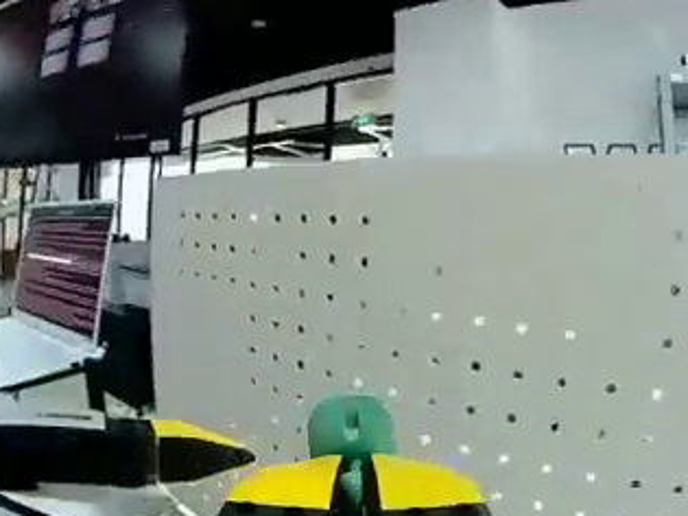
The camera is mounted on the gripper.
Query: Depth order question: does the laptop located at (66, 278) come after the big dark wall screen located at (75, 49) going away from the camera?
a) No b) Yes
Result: b)
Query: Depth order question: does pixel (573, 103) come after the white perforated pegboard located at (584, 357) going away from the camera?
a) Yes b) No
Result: a)
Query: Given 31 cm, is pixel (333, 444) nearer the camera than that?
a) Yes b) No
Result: a)
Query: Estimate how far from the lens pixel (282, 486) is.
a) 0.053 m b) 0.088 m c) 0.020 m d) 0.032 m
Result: b)
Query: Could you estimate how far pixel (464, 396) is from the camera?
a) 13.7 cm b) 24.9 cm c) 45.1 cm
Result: b)
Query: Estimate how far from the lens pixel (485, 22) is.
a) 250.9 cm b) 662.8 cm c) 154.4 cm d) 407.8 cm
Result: a)
